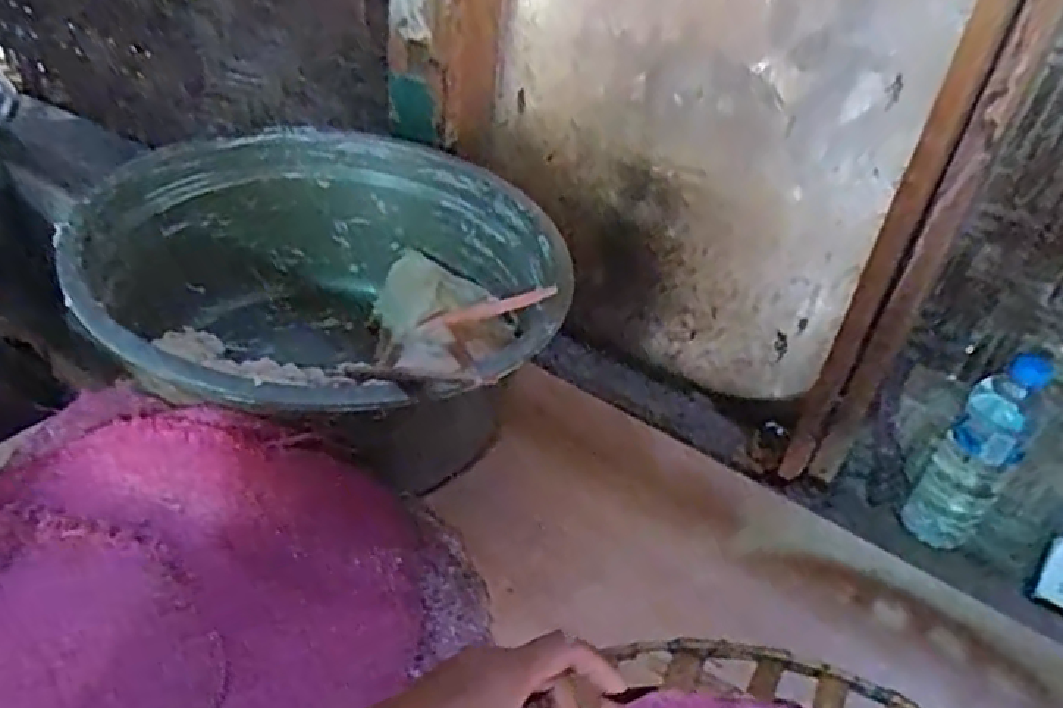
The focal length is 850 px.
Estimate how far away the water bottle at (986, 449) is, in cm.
82.5
